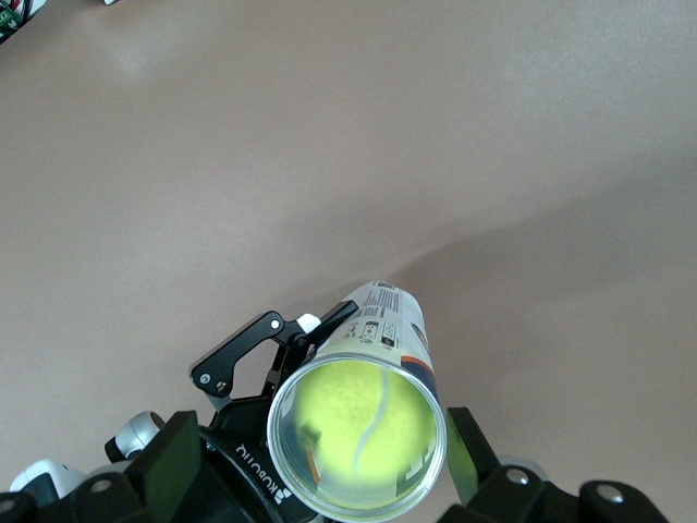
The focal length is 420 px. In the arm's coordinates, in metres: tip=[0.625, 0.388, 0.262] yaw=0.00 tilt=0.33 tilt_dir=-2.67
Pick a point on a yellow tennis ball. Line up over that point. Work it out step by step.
Yellow tennis ball: at (366, 430)
Where the gripper would land: (334, 397)
Gap right in the picture ≈ 0.014 m
Gap up in the picture ≈ -0.013 m
Picture right, in the arm's axes = (cos(yaw), sin(yaw)) = (cos(0.00), sin(0.00)) = (1.000, 0.000)
Picture up, in the arm's axes = (-sin(yaw), cos(yaw)) = (0.000, 1.000)
Move = gap right · picture right + gap up · picture up = 0.014 · (1.000, 0.000) + (-0.013) · (0.000, 1.000) = (0.014, -0.013) m
Target = tip + move = (0.625, 0.388) + (0.014, -0.013) = (0.639, 0.375) m
Length of the move = √(0.014² + (-0.013)²) = 0.019 m
Lined up to begin with (within 0.02 m)? 0.019 < 0.02, so yes
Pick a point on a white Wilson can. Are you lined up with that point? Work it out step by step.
White Wilson can: at (396, 323)
Where the gripper would land: (334, 397)
Gap right in the picture ≈ 0.018 m
Gap up in the picture ≈ 0.017 m
Picture right, in the arm's axes = (cos(yaw), sin(yaw)) = (cos(0.00), sin(0.00)) = (1.000, 0.000)
Picture up, in the arm's axes = (-sin(yaw), cos(yaw)) = (0.000, 1.000)
Move = gap right · picture right + gap up · picture up = 0.018 · (1.000, 0.000) + 0.017 · (0.000, 1.000) = (0.018, 0.017) m
Target = tip + move = (0.625, 0.388) + (0.018, 0.017) = (0.643, 0.405) m
Length of the move = √(0.018² + 0.017²) = 0.025 m
Lined up (within 0.02 m)? 0.025 ≥ 0.02, so no
